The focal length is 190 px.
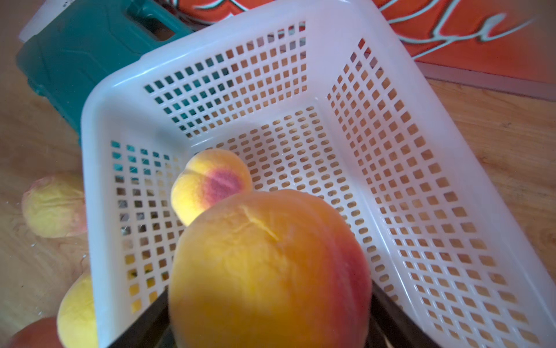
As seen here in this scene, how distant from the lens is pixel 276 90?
10.29 inches

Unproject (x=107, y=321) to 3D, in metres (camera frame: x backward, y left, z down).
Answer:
(-0.133, 0.114, 0.096)

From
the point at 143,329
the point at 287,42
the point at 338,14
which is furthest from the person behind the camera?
the point at 287,42

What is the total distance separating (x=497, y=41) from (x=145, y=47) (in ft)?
1.46

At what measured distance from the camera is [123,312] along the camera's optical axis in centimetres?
14.2

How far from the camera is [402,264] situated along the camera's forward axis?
228 millimetres

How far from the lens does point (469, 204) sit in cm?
13.6

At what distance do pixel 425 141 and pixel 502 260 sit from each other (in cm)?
8.6

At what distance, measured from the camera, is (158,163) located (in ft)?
0.76

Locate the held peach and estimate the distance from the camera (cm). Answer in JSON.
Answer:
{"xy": [268, 265], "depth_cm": 6.5}

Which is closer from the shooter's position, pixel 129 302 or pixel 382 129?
pixel 129 302

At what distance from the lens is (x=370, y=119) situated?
0.666 feet

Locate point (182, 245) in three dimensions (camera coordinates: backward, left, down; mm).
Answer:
(-77, 36, 27)

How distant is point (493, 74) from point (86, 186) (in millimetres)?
479

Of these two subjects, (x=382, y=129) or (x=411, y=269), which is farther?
(x=411, y=269)

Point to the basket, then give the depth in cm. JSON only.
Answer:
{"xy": [99, 120], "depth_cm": 17.6}

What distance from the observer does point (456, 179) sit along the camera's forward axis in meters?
0.14

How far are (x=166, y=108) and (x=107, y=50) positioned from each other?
127mm

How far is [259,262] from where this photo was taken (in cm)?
6.6
